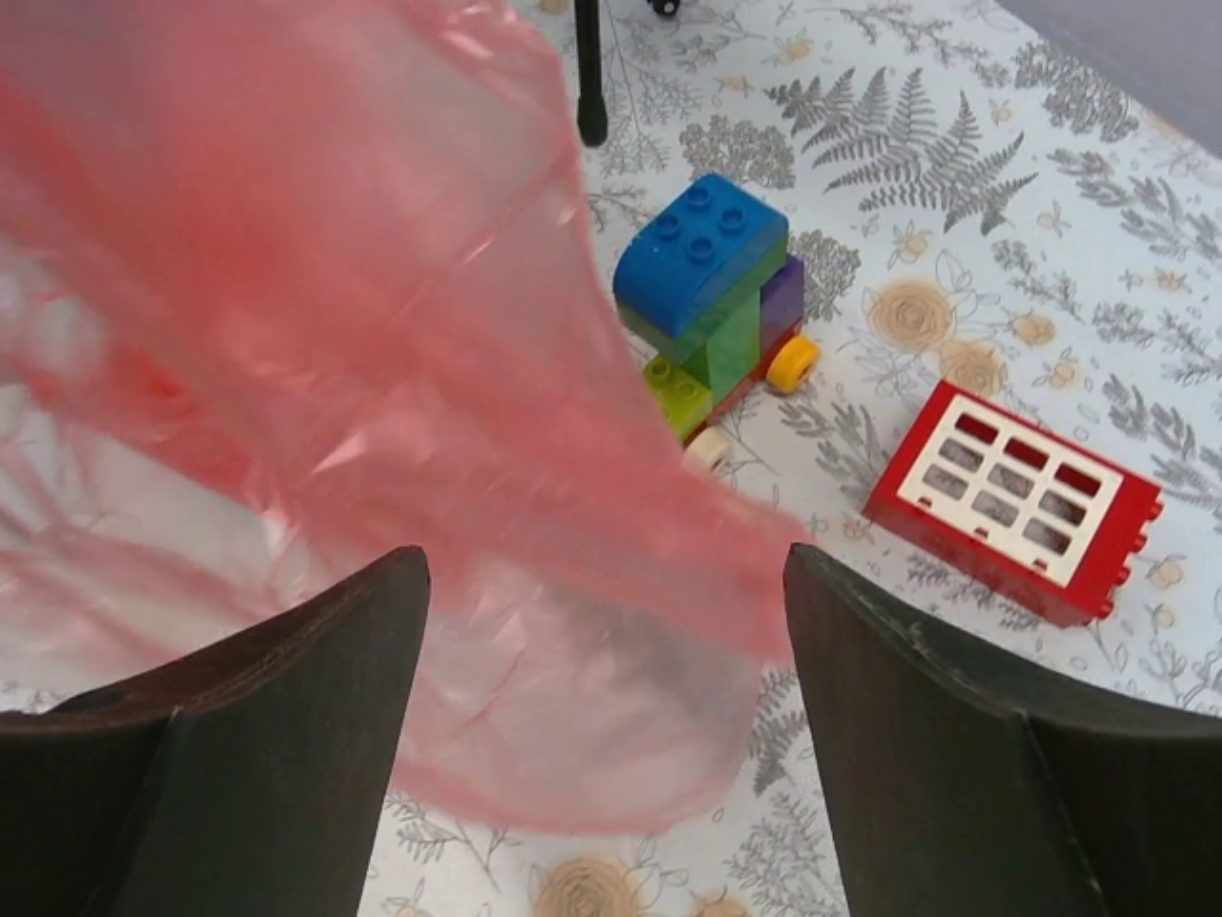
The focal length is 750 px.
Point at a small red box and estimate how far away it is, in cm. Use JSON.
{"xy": [1037, 516], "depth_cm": 30.2}
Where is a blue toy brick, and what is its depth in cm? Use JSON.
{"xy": [680, 266], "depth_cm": 26.1}
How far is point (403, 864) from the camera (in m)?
0.324
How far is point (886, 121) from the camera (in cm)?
42.3
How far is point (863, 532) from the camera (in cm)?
34.4
